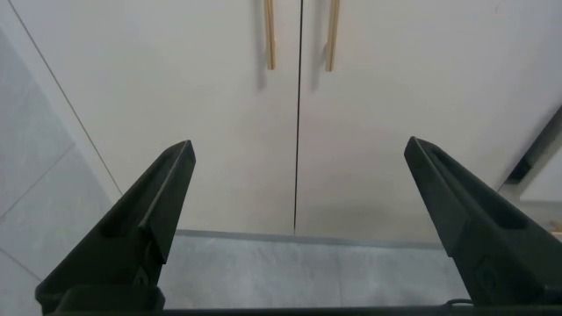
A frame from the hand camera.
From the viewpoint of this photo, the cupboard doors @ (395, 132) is 47.6 centimetres away.
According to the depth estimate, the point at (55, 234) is 50.1 centimetres from the camera.
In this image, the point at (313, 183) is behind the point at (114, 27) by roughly 18.8 centimetres.
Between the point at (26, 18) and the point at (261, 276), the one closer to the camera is the point at (26, 18).
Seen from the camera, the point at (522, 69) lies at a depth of 39.6 centimetres.
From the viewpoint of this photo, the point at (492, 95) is 42.5 centimetres away.
